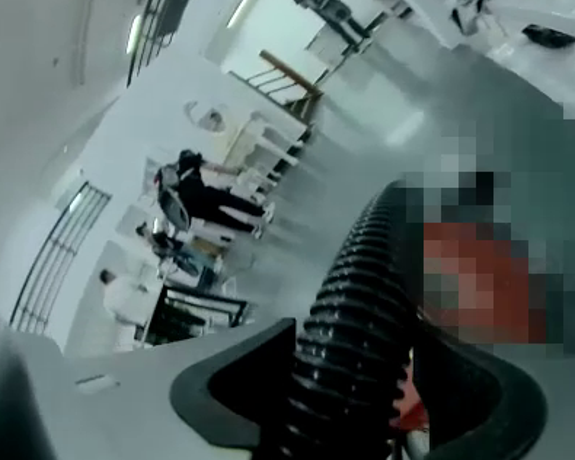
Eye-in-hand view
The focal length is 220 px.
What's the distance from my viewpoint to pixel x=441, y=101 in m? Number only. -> 0.83
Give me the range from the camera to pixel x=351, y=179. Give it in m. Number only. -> 1.34
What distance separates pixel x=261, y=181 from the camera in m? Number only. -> 3.04
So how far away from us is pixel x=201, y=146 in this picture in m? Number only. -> 3.08
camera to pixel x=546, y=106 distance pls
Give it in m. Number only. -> 0.33
